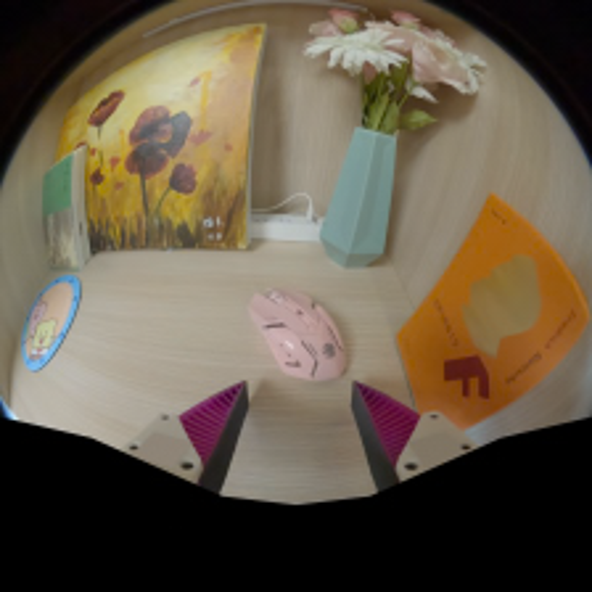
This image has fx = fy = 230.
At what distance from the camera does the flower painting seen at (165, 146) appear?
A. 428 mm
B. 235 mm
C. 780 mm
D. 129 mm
B

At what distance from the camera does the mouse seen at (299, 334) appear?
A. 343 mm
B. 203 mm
B

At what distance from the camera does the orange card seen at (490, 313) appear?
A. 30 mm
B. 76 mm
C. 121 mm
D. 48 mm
C

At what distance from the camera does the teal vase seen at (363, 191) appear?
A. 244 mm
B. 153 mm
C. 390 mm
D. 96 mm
A

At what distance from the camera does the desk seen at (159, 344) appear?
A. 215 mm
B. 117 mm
A

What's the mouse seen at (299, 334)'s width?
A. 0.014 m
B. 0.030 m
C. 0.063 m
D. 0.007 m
C

